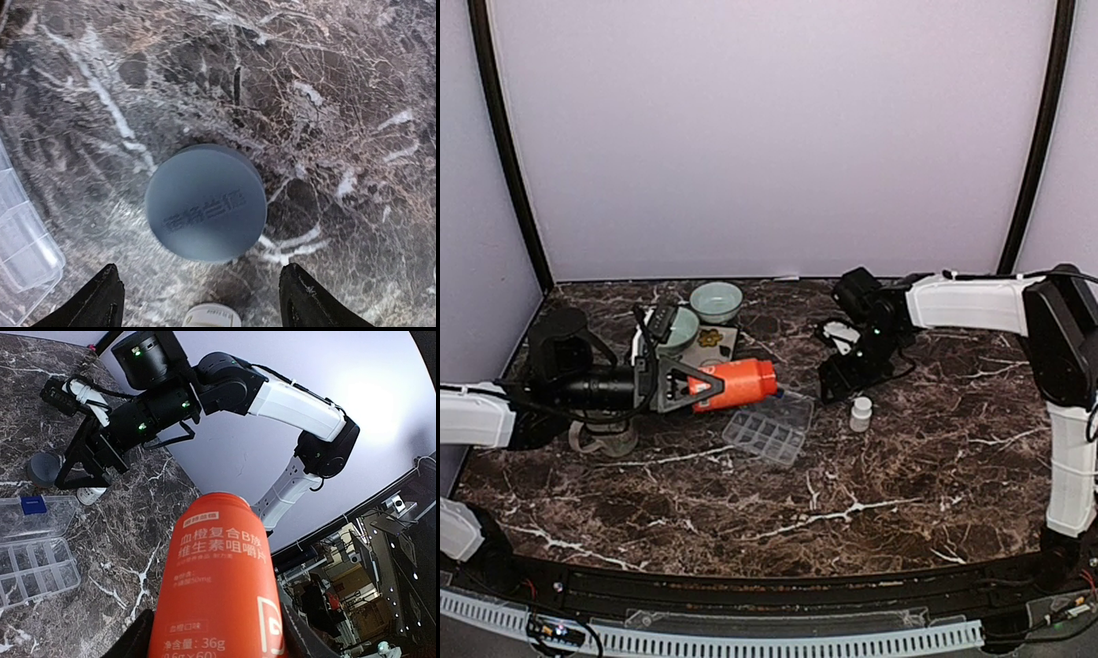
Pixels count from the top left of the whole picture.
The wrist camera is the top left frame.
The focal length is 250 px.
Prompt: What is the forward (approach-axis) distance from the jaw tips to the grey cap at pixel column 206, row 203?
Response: Estimated 0.018 metres.

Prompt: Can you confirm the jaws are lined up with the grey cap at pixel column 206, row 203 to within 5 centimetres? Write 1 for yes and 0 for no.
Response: 1

